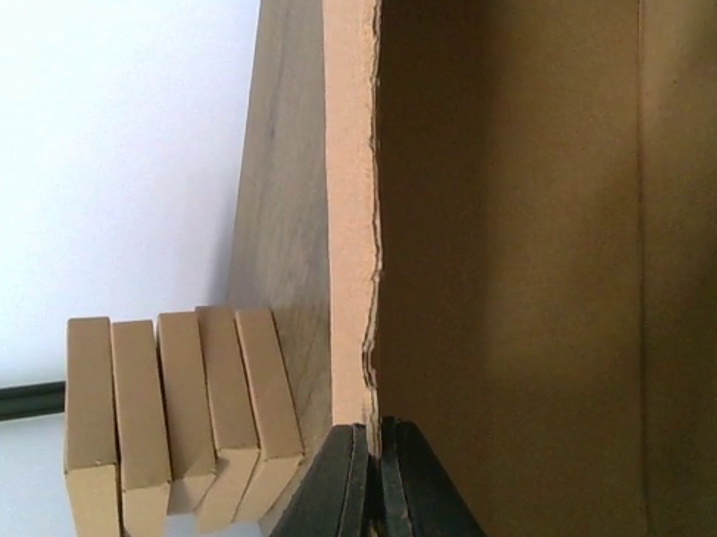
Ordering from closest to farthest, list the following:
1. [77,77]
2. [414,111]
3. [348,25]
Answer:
[348,25] < [414,111] < [77,77]

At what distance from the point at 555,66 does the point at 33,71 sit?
51.6 centimetres

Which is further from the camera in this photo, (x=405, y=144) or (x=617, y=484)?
(x=617, y=484)

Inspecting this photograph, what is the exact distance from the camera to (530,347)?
5.60 inches

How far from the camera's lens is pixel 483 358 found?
0.455 ft

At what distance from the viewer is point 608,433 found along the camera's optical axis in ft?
0.49

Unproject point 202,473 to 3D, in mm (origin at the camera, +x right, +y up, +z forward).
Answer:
(-114, -150, 429)

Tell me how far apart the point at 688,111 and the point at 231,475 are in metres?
0.42

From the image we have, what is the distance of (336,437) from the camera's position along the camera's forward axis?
8.4 cm

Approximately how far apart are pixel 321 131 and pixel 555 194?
0.26 metres

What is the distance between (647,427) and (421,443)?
0.10 meters

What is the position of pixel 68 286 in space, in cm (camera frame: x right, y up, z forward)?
(-33.2, -2.0, 66.6)

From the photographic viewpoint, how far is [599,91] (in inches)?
5.59

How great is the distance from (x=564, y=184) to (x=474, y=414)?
0.06 meters

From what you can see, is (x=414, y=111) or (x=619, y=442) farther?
(x=619, y=442)

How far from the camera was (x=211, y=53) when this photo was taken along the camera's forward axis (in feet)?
1.82

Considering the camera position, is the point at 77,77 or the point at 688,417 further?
the point at 77,77

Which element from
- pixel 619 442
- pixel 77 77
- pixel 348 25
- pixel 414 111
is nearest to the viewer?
pixel 348 25

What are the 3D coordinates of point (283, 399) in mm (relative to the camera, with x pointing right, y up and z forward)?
(-60, -105, 472)

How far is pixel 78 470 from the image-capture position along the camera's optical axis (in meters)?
0.39

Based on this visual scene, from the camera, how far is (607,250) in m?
0.15

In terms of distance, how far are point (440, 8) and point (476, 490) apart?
114 mm

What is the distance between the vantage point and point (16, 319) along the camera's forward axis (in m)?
0.67
